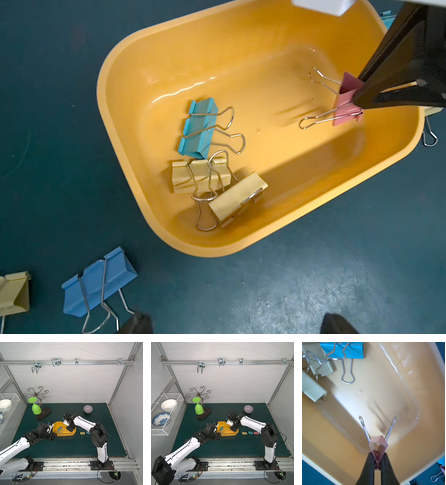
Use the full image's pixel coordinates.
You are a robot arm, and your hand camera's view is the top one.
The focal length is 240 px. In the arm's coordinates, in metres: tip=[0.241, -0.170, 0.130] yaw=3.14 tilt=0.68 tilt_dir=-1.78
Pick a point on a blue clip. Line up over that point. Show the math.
Blue clip: pixel (98, 286)
Where the gripper would land: (215, 281)
Error right in the image ≈ -0.093 m
Error up in the image ≈ 0.001 m
Image right, in the arm's axes = (cos(yaw), sin(yaw)) = (cos(3.14), sin(3.14)) = (-1.000, 0.002)
Image up, in the arm's axes = (-sin(yaw), cos(yaw)) = (-0.002, -1.000)
Move = error right × image right + error up × image up = -0.093 × (-1.000, 0.002) + 0.001 × (-0.002, -1.000) = (0.093, -0.001) m
Target = tip + move = (0.241, -0.170) + (0.093, -0.001) = (0.334, -0.171) m
Length of the move = √(0.093² + (-0.001)²) = 0.093 m
Already lined up (within 0.02 m)? 0.093 ≥ 0.02, so no
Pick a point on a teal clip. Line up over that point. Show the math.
Teal clip: pixel (198, 128)
Where the gripper would land: (215, 281)
Error right in the image ≈ -0.019 m
Error up in the image ≈ 0.130 m
Image right, in the arm's axes = (cos(yaw), sin(yaw)) = (cos(3.14), sin(3.14)) = (-1.000, 0.002)
Image up, in the arm's axes = (-sin(yaw), cos(yaw)) = (-0.002, -1.000)
Move = error right × image right + error up × image up = -0.019 × (-1.000, 0.002) + 0.130 × (-0.002, -1.000) = (0.019, -0.130) m
Target = tip + move = (0.241, -0.170) + (0.019, -0.130) = (0.260, -0.300) m
Length of the move = √(0.019² + (-0.130)²) = 0.131 m
Already lined up (within 0.02 m)? 0.131 ≥ 0.02, so no
